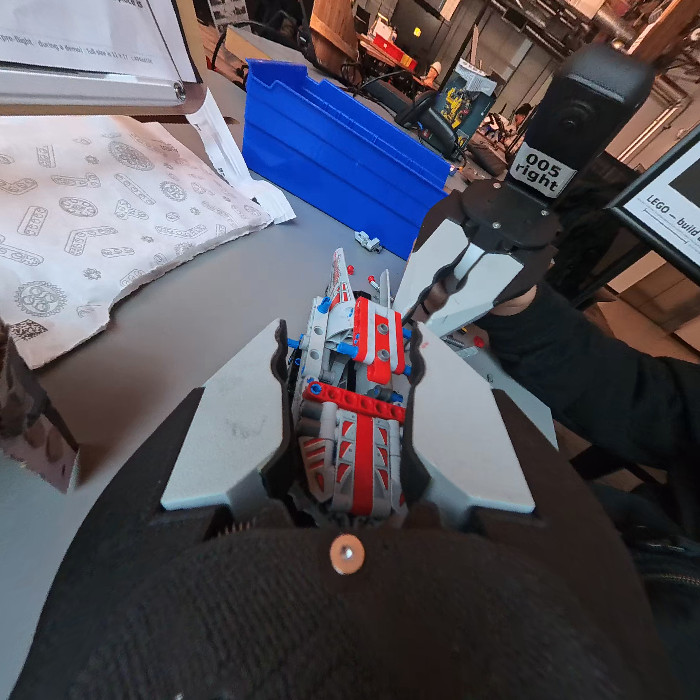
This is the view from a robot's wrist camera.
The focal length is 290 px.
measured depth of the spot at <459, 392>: 90mm
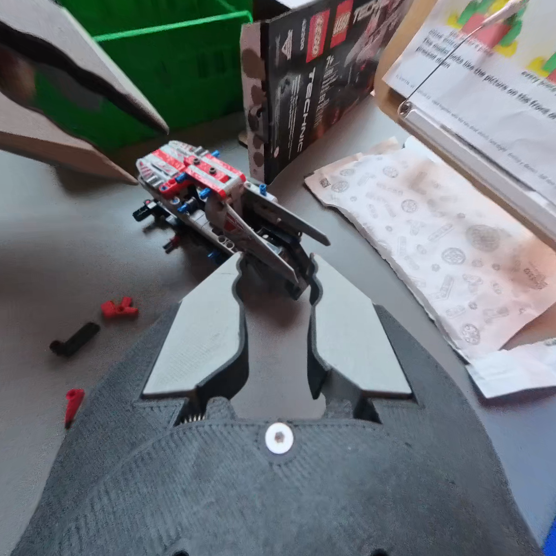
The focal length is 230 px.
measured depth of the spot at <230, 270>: 115mm
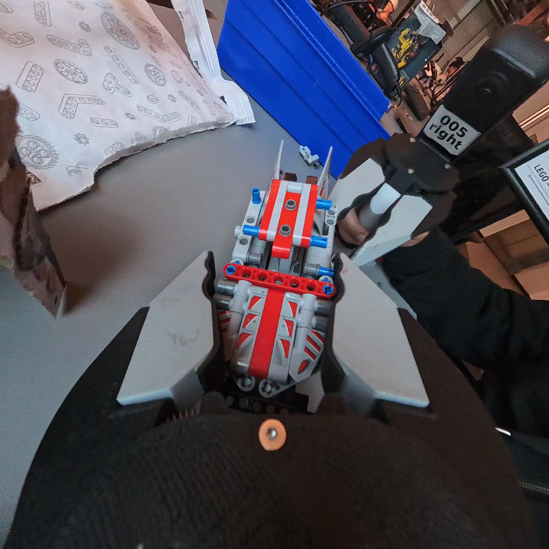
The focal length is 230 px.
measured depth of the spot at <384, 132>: 326mm
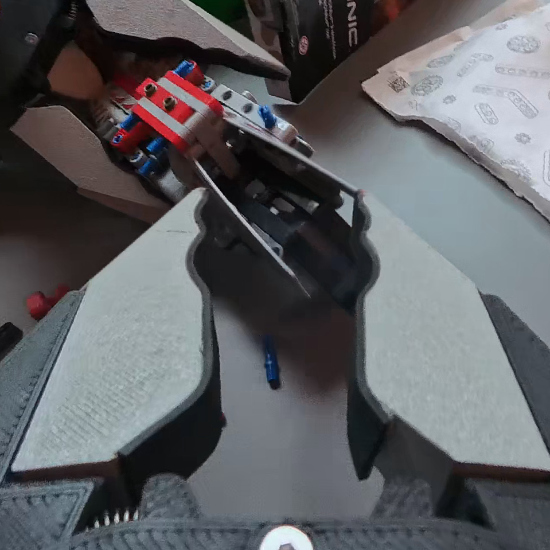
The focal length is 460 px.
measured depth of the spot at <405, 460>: 70mm
